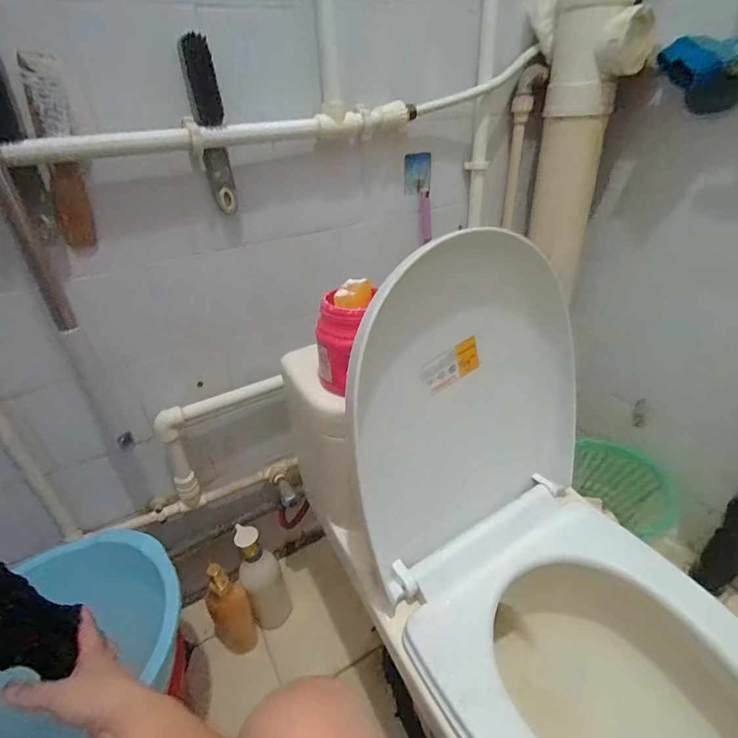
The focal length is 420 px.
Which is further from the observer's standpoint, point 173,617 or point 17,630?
point 173,617

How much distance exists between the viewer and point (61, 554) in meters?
0.659

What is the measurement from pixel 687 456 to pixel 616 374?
0.223 metres

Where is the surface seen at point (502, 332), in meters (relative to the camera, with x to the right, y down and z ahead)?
(0.168, -0.046, 0.535)

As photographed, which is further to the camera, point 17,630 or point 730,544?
point 730,544

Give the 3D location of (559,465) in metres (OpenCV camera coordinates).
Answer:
(0.284, 0.143, 0.633)

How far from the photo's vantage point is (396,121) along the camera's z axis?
682 millimetres

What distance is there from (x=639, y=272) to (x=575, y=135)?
12.77 inches

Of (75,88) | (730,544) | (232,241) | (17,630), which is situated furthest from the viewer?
(730,544)

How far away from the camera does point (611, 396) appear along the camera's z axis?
3.398ft

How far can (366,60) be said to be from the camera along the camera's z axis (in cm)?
66.8

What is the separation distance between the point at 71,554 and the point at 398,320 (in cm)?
64.1

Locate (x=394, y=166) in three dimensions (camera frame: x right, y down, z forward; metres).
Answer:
(0.046, -0.363, 0.761)

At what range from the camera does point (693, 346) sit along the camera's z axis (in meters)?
0.850

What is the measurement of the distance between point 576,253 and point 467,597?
2.349ft

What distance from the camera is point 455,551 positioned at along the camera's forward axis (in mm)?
562

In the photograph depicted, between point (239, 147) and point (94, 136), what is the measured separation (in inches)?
6.98

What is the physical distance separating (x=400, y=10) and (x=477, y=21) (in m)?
0.159

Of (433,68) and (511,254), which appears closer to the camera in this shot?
(511,254)

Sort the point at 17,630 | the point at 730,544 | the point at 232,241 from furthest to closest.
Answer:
the point at 730,544 > the point at 232,241 > the point at 17,630

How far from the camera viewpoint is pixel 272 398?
0.815 metres

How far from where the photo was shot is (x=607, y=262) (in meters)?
0.948

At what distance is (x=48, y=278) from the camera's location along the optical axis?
1.818 feet
